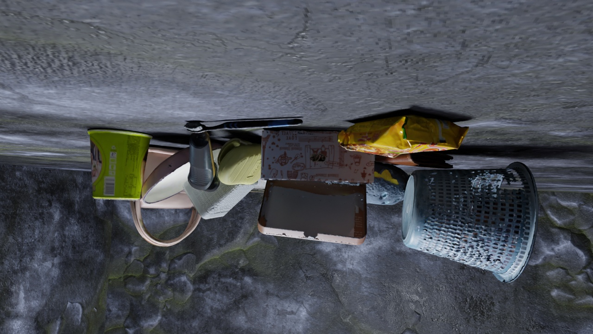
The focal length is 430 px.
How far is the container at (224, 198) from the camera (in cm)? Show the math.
Edge pixels: (183, 186), (255, 187)
True size parallel to the image plane ≈ 14.7 cm
Apparent size = √((255 - 183)² + (187 - 186)²) = 72 px
Distance from the camera = focal length · true size / apparent size = 430 · 14.7 / 72 = 87.8 cm
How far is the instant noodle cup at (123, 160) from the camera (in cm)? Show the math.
Edge pixels: (119, 130), (119, 199)
True size parallel to the image plane ≈ 12.8 cm
Apparent size = 199 - 130 = 69 px
Distance from the camera = focal length · true size / apparent size = 430 · 12.8 / 69 = 79.8 cm
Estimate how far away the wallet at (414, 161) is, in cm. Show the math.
Edge pixels: (376, 155), (450, 160)
True size parallel to the image plane ≈ 15.0 cm
Apparent size = √((450 - 376)² + (160 - 155)²) = 74 px
Distance from the camera = focal length · true size / apparent size = 430 · 15.0 / 74 = 87.2 cm
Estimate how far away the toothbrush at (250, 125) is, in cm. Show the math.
Edge pixels: (184, 127), (302, 122)
True size parallel to the image plane ≈ 16.1 cm
Apparent size = √((302 - 184)² + (127 - 122)²) = 118 px
Distance from the camera = focal length · true size / apparent size = 430 · 16.1 / 118 = 58.7 cm
